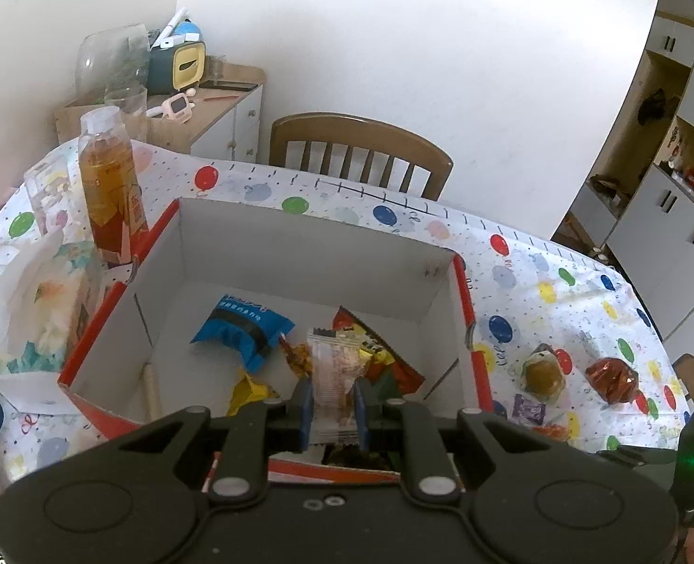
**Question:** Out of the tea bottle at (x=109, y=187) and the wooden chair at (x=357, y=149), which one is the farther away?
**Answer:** wooden chair

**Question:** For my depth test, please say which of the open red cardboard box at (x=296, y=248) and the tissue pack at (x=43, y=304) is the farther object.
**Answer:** open red cardboard box

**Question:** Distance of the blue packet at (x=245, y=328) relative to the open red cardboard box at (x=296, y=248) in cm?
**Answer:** 9.1

